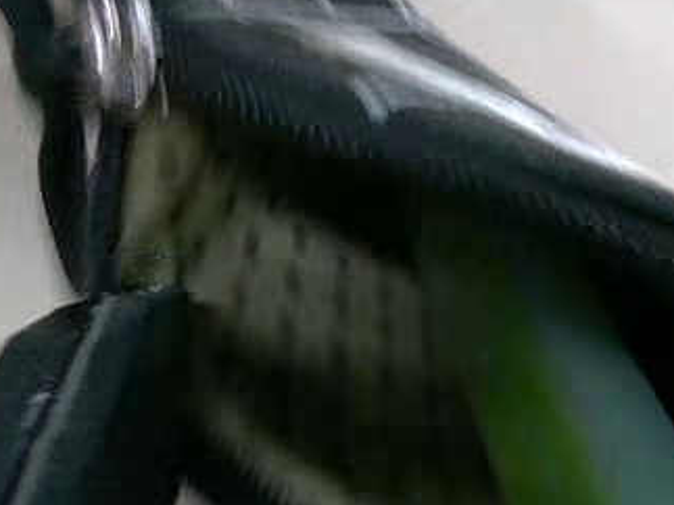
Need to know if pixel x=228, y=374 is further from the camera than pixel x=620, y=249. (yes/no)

yes

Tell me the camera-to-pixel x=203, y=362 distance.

It's 0.094 m away.

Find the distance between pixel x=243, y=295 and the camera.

About 0.098 m.

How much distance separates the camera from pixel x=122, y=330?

It's roughly 0.076 m from the lens.

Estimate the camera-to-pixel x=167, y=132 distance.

It's about 0.088 m away.

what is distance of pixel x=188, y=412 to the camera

0.091 m or so.

